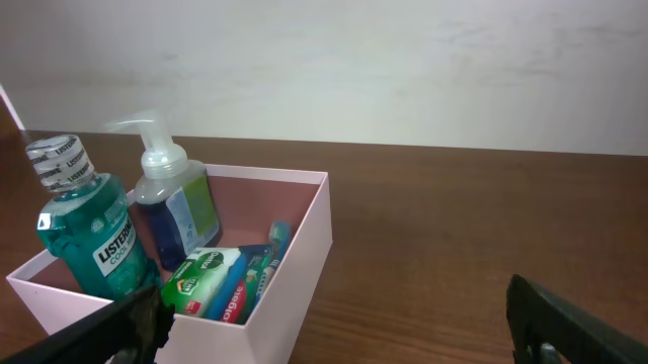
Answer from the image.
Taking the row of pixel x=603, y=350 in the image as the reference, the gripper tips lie above it.
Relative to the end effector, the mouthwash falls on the left.
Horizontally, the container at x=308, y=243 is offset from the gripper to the left.
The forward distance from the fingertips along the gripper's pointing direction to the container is 16.9 cm.
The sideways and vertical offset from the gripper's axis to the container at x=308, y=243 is 1.2 cm left and 9.9 cm down.
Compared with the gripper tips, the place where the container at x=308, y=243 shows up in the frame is higher.
